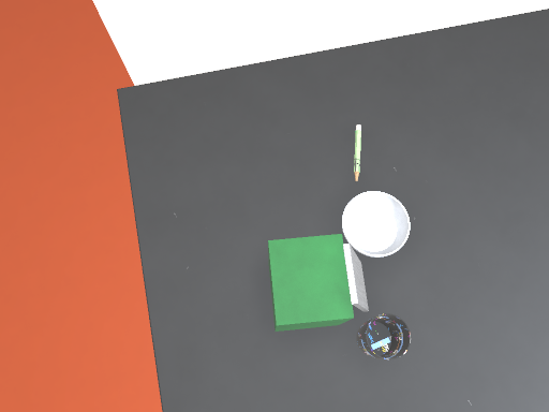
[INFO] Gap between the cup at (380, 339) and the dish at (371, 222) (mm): 79 mm
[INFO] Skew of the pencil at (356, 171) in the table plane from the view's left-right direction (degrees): 85°
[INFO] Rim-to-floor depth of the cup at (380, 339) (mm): 78 mm
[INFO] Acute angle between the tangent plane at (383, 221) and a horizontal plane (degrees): 0°
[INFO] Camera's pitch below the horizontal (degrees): 72°
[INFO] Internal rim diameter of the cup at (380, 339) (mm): 50 mm
